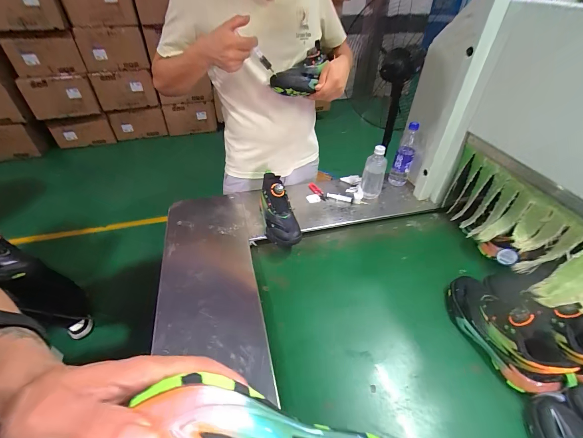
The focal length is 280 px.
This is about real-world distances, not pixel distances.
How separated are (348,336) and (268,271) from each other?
264mm

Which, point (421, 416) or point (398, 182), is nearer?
point (421, 416)

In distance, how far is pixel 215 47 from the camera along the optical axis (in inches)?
27.25

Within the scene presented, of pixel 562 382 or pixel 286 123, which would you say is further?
pixel 286 123

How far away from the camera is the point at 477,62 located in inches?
27.44

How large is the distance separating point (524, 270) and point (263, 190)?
26.76 inches

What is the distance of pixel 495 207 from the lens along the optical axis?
0.731 meters

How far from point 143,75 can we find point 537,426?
3.019 meters

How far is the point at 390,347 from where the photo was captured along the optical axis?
615mm

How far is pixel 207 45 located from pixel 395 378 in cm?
87.8

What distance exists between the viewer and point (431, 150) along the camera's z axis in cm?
91.5

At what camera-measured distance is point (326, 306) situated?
0.692 meters

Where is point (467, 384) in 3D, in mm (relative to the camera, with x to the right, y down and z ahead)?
(355, 334, 566)

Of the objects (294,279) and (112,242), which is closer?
(294,279)

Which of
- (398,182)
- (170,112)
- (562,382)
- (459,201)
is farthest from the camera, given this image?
(170,112)

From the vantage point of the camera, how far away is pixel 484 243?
0.776 m

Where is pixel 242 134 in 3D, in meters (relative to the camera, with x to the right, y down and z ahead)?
(-0.149, -0.254, 0.850)

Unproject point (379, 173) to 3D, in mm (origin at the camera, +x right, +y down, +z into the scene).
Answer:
(274, -143, 877)

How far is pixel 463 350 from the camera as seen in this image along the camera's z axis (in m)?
0.613

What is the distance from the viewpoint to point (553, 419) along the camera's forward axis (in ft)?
1.586

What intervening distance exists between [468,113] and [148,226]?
1832 mm

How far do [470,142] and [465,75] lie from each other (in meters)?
0.172

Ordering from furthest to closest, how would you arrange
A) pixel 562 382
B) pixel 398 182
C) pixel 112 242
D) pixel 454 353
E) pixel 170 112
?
pixel 170 112
pixel 112 242
pixel 398 182
pixel 454 353
pixel 562 382
